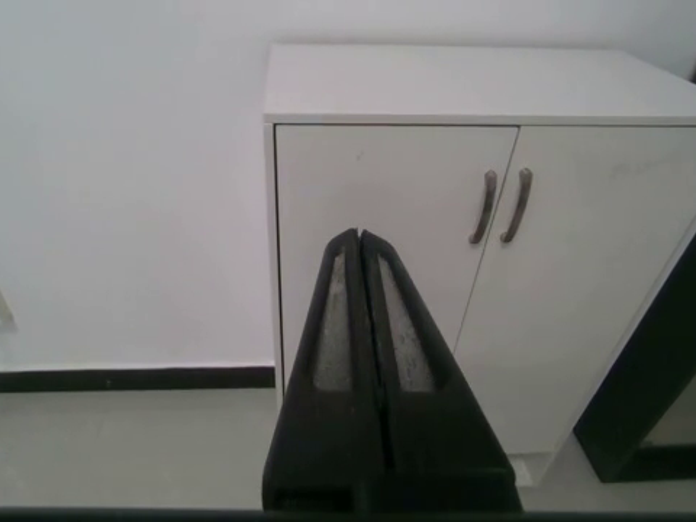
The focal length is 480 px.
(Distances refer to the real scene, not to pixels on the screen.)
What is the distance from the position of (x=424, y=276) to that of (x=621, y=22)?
47.8 centimetres

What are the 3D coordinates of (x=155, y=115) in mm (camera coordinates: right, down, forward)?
(-284, -215, 688)

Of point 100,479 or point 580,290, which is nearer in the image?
point 580,290

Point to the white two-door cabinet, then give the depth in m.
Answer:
(512, 87), 0.520 m

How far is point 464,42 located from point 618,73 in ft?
0.66

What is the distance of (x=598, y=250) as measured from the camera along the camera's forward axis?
578mm

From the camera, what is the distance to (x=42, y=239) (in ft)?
2.60

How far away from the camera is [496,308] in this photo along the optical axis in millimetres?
623

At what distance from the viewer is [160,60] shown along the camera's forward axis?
0.64 meters

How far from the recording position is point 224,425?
100.3 centimetres

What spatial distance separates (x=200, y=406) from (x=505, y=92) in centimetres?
87.1

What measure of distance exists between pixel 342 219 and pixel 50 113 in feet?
1.61

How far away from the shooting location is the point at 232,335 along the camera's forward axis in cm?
98.2

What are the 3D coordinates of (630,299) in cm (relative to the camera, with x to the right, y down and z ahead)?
(36.6, 5.0, 63.7)

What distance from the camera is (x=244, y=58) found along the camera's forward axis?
65.5 centimetres

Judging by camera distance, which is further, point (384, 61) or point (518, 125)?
point (384, 61)

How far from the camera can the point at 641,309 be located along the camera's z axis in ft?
2.12

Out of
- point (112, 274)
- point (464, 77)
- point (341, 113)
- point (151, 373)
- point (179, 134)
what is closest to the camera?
point (341, 113)
